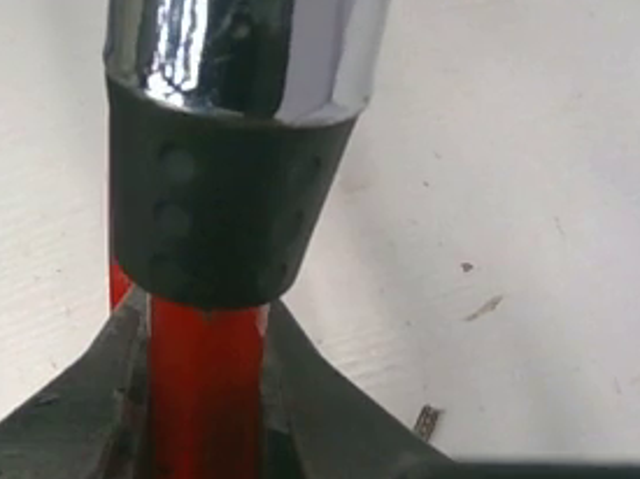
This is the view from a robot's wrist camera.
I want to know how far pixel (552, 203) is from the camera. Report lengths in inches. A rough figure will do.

14 inches

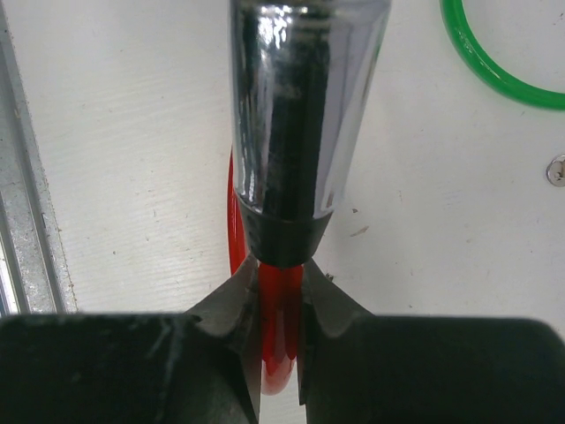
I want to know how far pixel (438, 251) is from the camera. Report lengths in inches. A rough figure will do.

10 inches

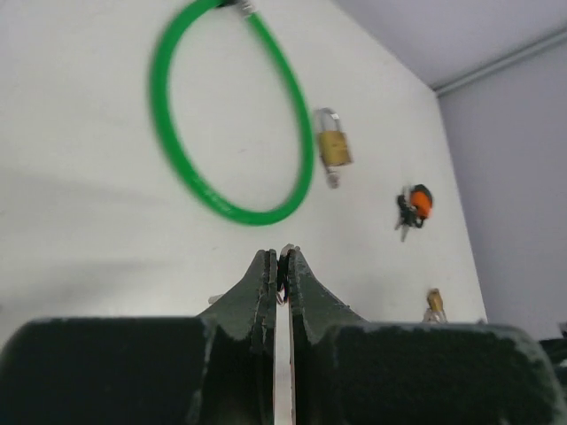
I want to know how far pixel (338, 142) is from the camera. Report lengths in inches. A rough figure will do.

16 inches

